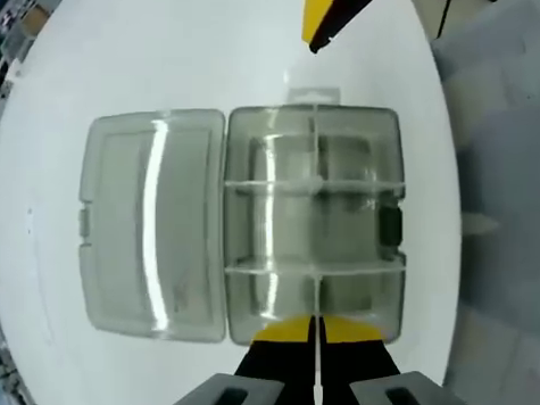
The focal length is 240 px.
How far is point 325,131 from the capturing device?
187 millimetres

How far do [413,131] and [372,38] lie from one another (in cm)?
11.7

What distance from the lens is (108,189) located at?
0.156 m

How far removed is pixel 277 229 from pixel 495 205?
0.213 m

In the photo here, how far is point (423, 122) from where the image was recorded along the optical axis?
0.184 m

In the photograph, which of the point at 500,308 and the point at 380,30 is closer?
the point at 500,308

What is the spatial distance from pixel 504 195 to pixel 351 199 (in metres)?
0.161

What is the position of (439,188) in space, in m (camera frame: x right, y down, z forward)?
(0.149, -0.014, 0.176)

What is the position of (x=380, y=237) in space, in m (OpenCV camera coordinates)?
(0.086, 0.027, 0.173)

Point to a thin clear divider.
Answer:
[315, 295]

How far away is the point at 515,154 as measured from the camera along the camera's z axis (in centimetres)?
13.7

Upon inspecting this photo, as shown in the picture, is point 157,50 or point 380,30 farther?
point 157,50

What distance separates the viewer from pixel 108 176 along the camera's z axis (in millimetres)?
157

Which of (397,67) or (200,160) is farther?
(397,67)

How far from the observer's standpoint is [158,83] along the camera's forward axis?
0.749 ft

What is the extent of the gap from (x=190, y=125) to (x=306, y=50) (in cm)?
13.8

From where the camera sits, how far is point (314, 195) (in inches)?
7.51

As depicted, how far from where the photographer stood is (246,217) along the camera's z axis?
7.51 inches

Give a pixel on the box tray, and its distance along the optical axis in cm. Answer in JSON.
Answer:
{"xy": [312, 226], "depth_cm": 18.9}
